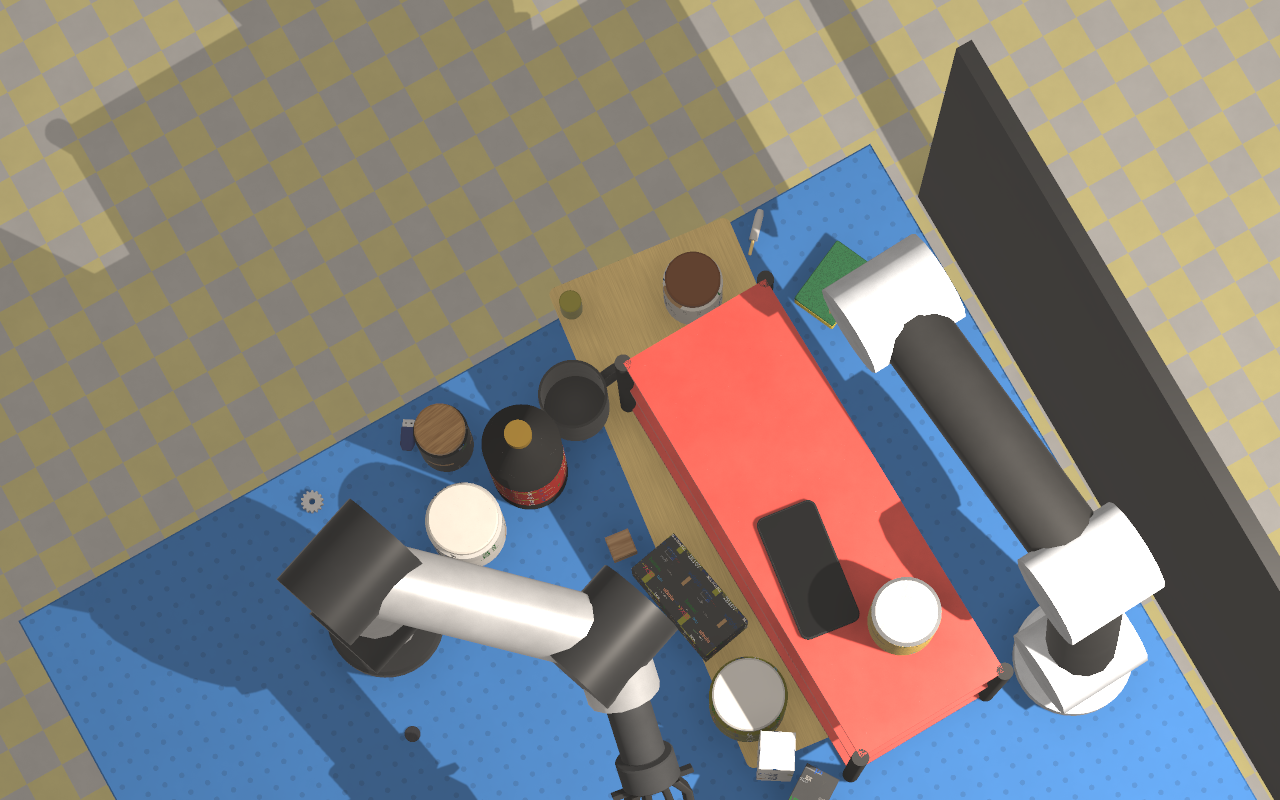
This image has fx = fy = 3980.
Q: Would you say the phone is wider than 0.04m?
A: Yes
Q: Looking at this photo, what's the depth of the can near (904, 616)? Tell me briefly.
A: About 4.18m.
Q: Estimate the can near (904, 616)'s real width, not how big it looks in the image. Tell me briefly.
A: 0.07m
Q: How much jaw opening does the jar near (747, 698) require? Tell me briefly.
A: Approximately 0.09m.
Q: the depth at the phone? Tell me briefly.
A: Approximately 4.29m.
